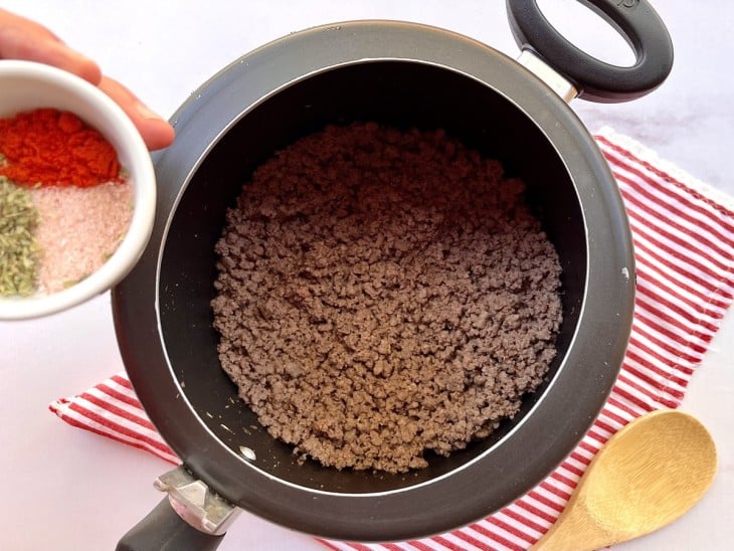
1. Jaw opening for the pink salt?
3.7cm
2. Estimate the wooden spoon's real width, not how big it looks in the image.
5.1cm
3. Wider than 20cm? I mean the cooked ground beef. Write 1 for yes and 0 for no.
0
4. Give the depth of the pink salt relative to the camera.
40.0cm
